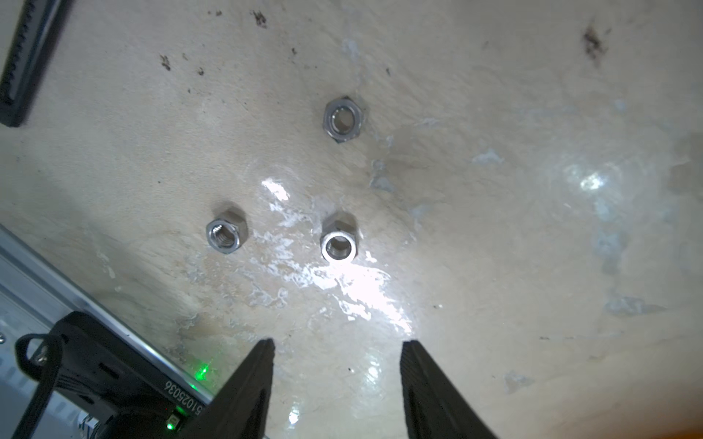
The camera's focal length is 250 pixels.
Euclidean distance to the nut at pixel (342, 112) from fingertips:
0.093 m
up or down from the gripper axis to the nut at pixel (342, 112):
up
